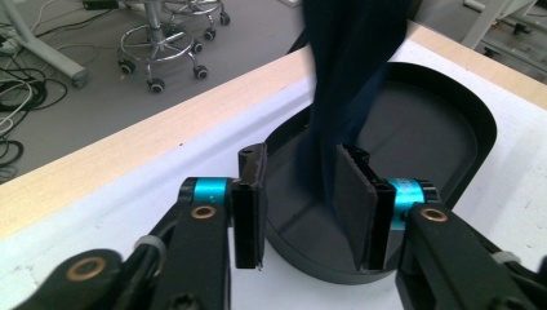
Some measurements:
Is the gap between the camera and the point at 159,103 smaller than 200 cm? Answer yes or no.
Yes
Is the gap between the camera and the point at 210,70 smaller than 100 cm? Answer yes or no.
No
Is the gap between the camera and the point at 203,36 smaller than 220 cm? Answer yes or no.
Yes
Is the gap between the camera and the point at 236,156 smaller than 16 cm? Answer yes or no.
No
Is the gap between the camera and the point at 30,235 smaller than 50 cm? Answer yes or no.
Yes
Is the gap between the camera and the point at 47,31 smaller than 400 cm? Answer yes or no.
Yes
